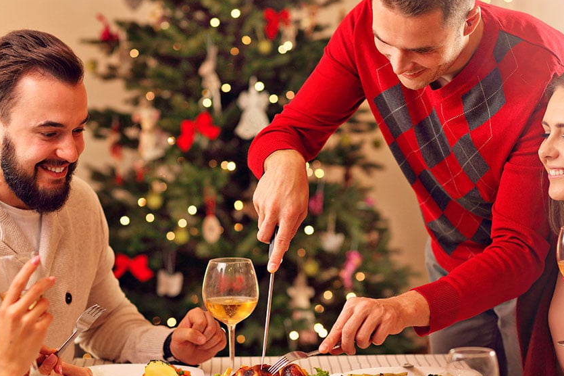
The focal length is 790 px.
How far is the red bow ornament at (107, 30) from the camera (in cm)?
404.3
